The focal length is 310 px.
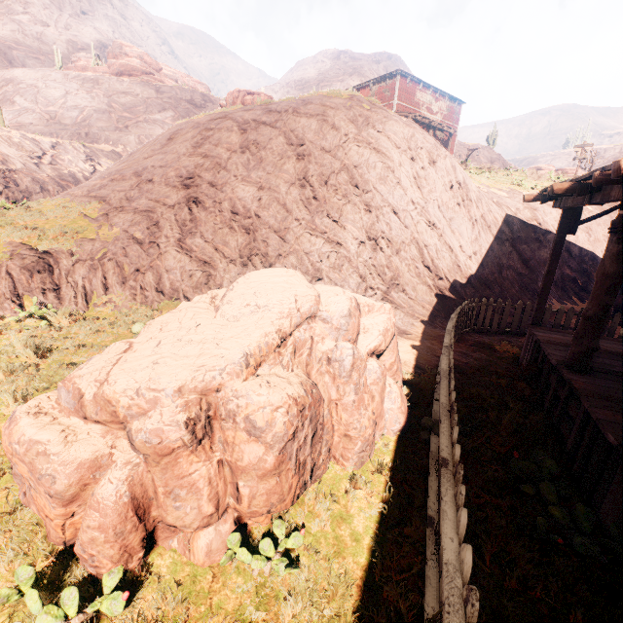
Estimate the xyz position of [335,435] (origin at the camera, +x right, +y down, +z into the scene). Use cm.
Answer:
(30, 154, 385)

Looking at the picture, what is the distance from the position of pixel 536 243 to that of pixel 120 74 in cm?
5949

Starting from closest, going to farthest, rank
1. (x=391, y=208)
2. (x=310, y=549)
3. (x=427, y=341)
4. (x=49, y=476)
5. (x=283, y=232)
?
(x=49, y=476)
(x=310, y=549)
(x=427, y=341)
(x=283, y=232)
(x=391, y=208)

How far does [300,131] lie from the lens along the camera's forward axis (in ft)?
41.6

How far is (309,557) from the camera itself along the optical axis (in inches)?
111

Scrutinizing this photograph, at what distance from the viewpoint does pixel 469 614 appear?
1.72m

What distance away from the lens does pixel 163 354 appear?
9.82ft

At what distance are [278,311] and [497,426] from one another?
11.8ft

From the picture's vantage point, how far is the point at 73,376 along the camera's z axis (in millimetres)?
2832

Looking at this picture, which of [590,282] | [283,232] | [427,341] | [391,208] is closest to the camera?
[427,341]

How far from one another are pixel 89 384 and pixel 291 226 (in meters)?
8.77

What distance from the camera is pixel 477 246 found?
38.5 ft

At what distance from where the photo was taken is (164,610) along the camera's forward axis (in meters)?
2.40

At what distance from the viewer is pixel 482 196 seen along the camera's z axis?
12734mm

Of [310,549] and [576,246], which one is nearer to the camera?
[310,549]

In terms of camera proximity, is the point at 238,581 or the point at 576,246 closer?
the point at 238,581

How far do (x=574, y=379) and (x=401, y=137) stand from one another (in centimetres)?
1099

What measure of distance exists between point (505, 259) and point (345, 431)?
11.6m

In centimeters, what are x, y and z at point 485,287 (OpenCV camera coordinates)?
(620, -85, 1111)

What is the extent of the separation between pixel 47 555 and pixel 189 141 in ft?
49.3

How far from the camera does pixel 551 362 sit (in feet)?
16.6

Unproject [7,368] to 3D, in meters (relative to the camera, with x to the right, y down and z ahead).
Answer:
(-5.06, 0.95, 5.18)

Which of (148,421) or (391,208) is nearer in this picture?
(148,421)
